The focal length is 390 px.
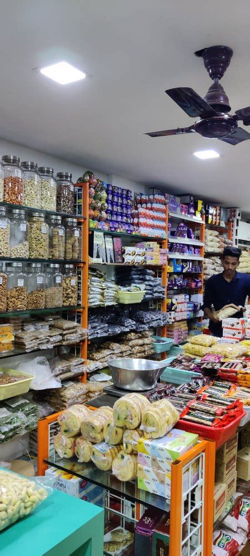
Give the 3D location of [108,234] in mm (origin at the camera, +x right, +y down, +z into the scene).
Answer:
(-198, -521, 4730)

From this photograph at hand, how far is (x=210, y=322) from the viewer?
4617mm

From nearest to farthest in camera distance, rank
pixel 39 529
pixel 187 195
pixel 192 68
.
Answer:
pixel 39 529
pixel 192 68
pixel 187 195

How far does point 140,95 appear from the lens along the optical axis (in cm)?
275

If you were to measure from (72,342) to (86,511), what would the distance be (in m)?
2.79

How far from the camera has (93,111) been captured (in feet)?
9.99

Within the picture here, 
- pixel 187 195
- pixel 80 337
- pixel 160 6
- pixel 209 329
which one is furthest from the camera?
pixel 187 195

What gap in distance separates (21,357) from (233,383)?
88.5 inches

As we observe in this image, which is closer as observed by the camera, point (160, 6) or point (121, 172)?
point (160, 6)

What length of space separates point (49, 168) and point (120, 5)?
198 centimetres

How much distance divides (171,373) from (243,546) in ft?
3.49

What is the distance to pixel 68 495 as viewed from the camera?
1211mm

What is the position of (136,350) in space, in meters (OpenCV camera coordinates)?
(0.14, 0.90, 4.88)

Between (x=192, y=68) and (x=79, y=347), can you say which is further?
(x=79, y=347)

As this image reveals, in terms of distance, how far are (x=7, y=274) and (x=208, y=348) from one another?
5.82 ft

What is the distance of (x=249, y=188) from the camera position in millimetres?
5859

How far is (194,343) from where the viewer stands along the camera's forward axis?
10.9 ft

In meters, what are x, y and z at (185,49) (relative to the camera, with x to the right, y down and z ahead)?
(0.33, -1.25, 2.15)

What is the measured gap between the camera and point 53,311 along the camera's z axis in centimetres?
388

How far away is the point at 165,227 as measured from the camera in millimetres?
5539

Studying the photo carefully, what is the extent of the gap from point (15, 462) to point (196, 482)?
7.88ft

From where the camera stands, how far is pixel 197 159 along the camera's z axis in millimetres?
4336

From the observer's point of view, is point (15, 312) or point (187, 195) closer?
point (15, 312)
